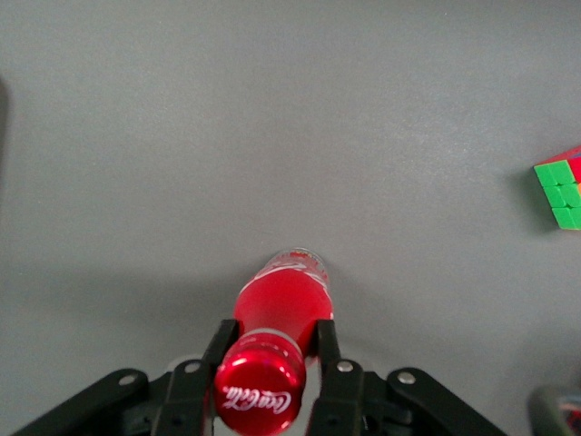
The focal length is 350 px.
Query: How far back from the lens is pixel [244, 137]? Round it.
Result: 29cm
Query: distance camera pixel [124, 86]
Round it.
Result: 29cm
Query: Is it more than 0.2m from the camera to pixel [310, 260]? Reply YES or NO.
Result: YES
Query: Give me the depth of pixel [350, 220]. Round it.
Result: 29cm
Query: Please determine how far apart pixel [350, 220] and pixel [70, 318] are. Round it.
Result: 25cm
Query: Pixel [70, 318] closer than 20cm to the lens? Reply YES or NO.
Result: NO
